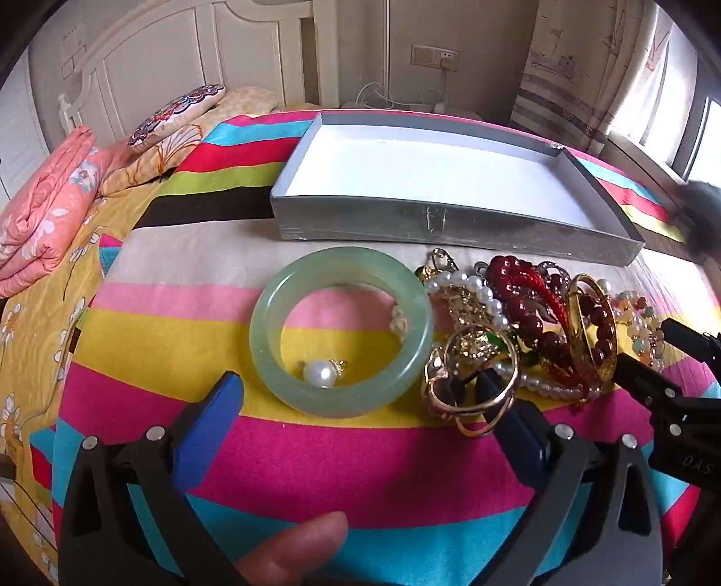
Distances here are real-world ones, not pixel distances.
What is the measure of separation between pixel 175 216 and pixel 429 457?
0.25 m

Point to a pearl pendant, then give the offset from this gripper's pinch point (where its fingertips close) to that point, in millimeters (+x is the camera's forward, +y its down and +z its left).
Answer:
(319, 372), offset (-24, -5, 16)

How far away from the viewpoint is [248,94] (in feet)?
2.31

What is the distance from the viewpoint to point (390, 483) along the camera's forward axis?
90 mm

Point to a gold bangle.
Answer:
(595, 324)

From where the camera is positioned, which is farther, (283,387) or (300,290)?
(300,290)

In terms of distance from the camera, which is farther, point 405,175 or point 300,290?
point 405,175

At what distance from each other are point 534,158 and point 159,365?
1.284 ft

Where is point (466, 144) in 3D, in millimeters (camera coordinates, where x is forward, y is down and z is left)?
(250, -163, -115)

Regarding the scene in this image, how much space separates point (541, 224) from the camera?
0.14 meters

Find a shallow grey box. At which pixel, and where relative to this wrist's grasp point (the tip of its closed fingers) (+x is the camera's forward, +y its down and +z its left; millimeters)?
(406, 220), offset (18, -77, -26)

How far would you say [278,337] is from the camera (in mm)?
124

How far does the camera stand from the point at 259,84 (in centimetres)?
75.9

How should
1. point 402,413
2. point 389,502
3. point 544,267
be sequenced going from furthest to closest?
point 544,267 → point 402,413 → point 389,502

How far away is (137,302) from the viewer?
14.0cm

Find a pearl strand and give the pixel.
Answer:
(485,292)

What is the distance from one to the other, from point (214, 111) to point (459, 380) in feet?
3.01

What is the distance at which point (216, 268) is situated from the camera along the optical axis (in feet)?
0.51

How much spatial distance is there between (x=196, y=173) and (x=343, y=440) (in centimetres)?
28.0

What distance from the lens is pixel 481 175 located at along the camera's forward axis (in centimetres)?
21.7

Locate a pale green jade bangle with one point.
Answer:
(271, 324)

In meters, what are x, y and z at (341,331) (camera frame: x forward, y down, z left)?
(0.130, 0.016, 0.008)
